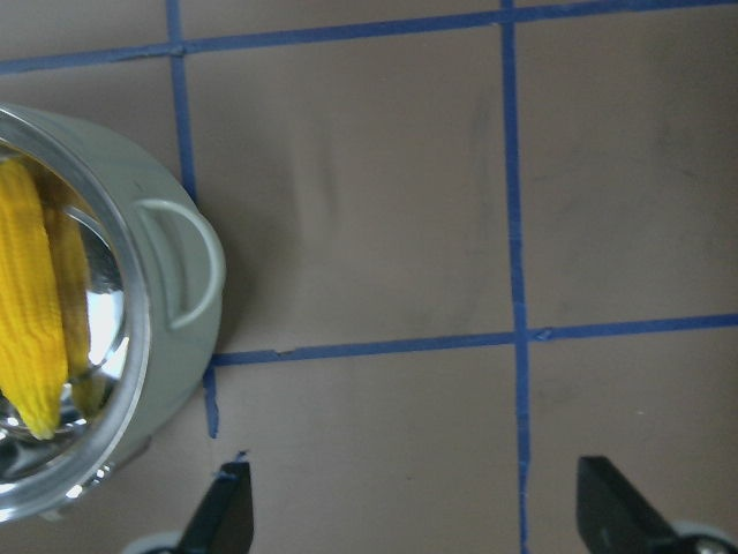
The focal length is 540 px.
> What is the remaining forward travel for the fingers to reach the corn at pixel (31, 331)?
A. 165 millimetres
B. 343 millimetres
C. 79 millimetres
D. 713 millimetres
A. 165 millimetres
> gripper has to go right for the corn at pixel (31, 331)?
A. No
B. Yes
A. No
